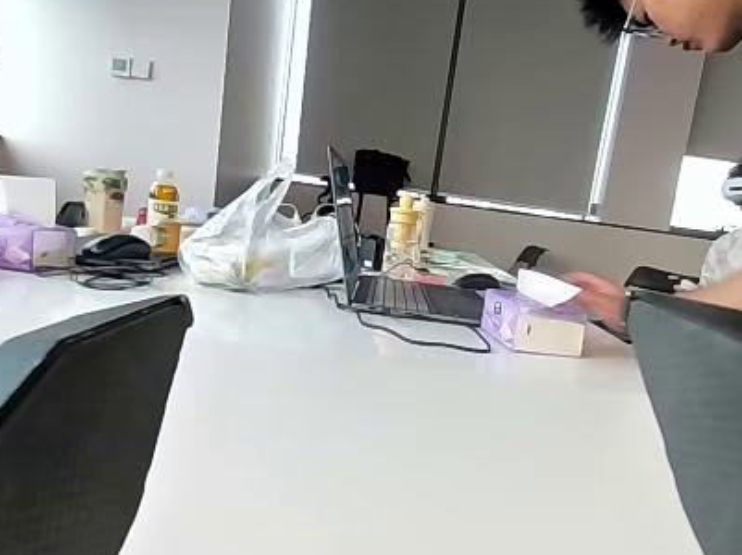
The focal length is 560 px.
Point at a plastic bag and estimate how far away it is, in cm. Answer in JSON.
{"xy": [250, 248], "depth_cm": 88.5}
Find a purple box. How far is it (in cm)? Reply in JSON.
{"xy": [6, 241], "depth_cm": 80.0}
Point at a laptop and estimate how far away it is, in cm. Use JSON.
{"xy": [376, 295], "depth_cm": 91.7}
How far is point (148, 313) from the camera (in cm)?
8.7
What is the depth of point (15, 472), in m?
0.060
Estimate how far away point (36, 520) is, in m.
0.063
